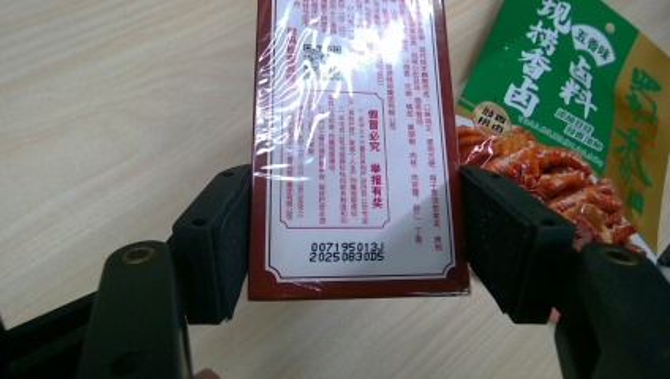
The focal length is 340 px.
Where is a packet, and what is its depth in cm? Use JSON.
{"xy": [356, 232], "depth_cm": 8.1}
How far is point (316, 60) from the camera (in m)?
0.089
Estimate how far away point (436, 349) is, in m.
0.174
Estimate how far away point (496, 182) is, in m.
0.083
